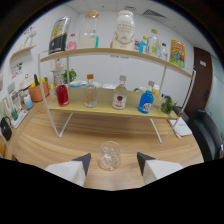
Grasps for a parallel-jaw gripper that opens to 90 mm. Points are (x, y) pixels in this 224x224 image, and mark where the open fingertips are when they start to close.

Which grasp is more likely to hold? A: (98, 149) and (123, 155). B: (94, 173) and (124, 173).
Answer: A

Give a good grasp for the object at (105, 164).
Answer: [[95, 154], [123, 158]]

